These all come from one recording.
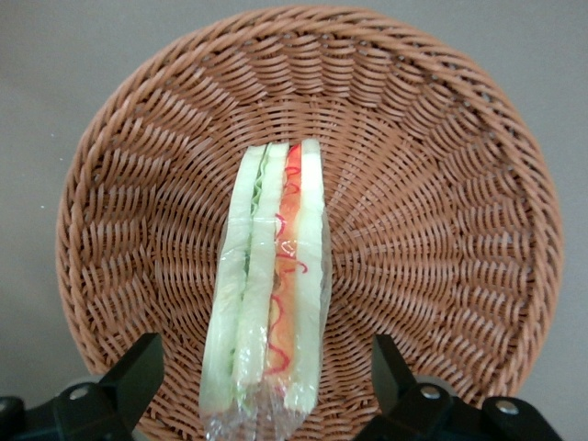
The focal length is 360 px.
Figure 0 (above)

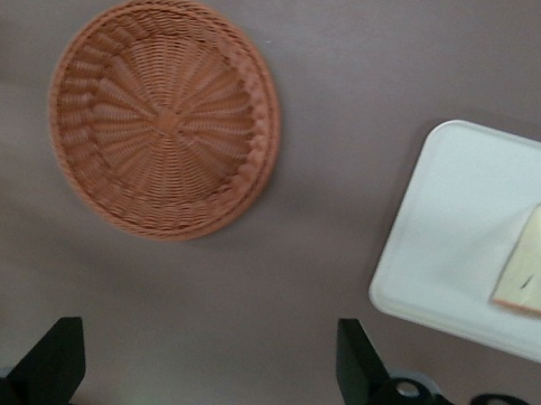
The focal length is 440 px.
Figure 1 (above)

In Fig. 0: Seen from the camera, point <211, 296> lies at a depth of 252 mm.
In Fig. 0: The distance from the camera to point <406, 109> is 219 mm.
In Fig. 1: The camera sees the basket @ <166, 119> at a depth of 555 mm.
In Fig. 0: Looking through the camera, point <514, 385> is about 211 mm away.
